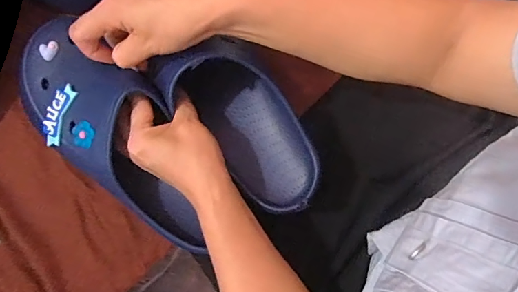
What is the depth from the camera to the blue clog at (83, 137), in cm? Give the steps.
Opposite edges: (20, 76), (200, 228)
Actual size parallel to the image plane ≈ 22.8 cm
Apparent size = √((200 - 20)² + (228 - 76)²) = 236 px
Focal length ≈ 410 px
Depth = focal length · actual size / apparent size = 410 · 22.8 / 236 = 39.6 cm
